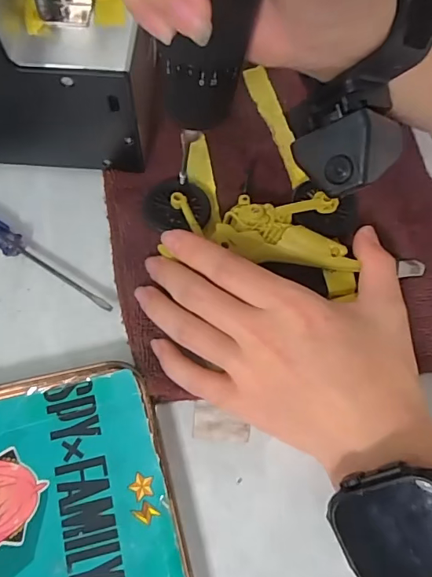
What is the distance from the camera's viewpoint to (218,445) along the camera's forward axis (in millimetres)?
231

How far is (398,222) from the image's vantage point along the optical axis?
275mm

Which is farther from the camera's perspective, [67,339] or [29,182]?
[29,182]

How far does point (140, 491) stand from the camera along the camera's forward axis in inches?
8.60

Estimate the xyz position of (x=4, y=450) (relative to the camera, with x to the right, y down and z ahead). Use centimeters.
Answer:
(-10.8, 8.2, 22.1)

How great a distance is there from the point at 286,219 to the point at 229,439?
0.123m

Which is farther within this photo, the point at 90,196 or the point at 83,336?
the point at 90,196

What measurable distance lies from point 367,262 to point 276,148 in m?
0.099

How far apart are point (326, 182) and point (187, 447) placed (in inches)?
5.62

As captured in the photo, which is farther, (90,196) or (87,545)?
(90,196)

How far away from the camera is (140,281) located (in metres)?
0.251

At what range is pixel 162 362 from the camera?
0.229m

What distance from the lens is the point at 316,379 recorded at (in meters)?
0.205

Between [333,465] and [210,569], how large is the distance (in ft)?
0.243

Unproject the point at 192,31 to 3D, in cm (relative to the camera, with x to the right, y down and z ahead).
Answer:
(-0.8, -7.9, 14.0)

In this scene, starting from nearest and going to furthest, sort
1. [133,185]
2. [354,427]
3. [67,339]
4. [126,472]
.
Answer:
[354,427], [126,472], [67,339], [133,185]

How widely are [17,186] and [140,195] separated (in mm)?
81

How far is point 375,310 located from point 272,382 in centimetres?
6.2

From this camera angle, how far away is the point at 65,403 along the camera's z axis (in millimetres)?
232

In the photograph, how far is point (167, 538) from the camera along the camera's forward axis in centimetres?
21.0

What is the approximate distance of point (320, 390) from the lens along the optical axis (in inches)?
8.06

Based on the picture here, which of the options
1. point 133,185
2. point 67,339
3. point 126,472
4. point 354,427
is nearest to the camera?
point 354,427

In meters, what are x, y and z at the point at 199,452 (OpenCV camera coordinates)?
(-0.009, 0.083, 0.228)
